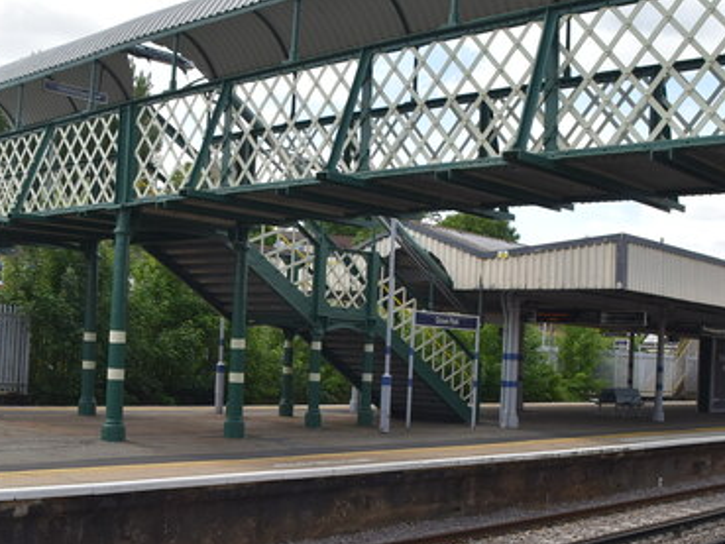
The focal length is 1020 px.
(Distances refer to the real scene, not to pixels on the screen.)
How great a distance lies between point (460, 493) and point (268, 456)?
2.84 meters

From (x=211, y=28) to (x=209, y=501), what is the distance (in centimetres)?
844

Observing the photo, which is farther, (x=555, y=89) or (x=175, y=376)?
(x=175, y=376)

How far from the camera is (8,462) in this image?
12192 mm

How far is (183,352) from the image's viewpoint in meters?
26.9

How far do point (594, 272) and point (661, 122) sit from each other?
39.1 feet

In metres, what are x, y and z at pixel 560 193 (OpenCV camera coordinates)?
(2.50, -0.99, 12.90)

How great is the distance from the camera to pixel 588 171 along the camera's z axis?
11.6m

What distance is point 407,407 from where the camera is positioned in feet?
69.5

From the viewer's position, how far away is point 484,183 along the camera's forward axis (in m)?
12.4

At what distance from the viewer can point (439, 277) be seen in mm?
23378

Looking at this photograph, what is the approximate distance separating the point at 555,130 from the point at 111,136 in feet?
26.3

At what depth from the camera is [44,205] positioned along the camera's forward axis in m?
17.5

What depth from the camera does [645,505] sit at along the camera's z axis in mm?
16060

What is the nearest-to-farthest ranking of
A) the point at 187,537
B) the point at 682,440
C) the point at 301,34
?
the point at 187,537 < the point at 301,34 < the point at 682,440

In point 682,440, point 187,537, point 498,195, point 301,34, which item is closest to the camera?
point 187,537

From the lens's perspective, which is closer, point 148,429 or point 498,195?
point 498,195

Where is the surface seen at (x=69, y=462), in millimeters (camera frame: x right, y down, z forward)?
(-3630, 2363, 12464)

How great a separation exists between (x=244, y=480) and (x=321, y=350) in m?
9.31

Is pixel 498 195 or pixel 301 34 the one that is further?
pixel 301 34

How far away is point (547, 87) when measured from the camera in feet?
36.9

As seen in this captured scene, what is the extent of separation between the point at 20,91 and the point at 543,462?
11941mm

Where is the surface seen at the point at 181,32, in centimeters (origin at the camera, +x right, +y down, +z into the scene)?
(-273, -362, 1544)
